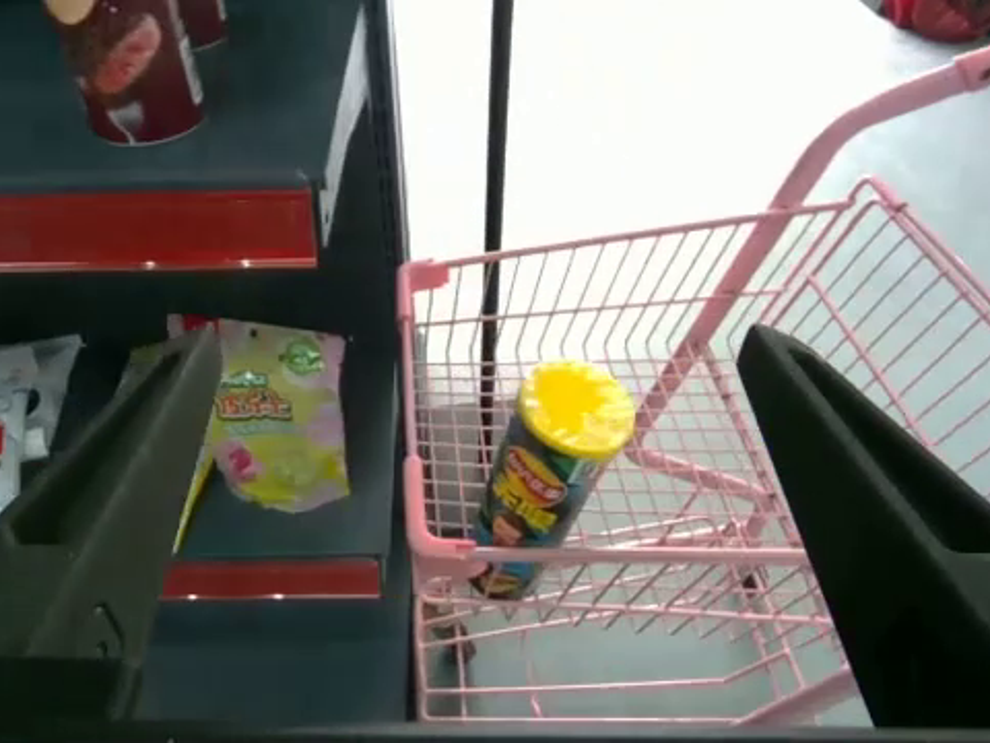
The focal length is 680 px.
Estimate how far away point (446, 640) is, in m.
0.997
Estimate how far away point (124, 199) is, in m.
0.360
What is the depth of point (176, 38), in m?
0.359
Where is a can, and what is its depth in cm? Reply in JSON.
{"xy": [122, 34], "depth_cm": 34.0}
